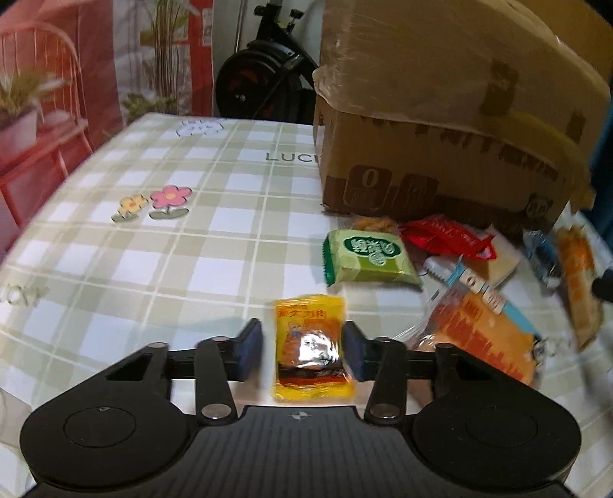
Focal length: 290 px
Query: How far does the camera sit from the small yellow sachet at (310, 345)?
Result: Approx. 14.7 centimetres
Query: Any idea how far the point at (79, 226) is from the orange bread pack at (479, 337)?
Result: Approx. 33.5 centimetres
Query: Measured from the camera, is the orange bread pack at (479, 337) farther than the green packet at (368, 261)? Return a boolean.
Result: False
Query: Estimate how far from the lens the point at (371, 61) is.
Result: Approx. 17.5 centimetres
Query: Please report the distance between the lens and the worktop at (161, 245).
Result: Approx. 21.1 centimetres
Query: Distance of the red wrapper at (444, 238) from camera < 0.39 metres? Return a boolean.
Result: True
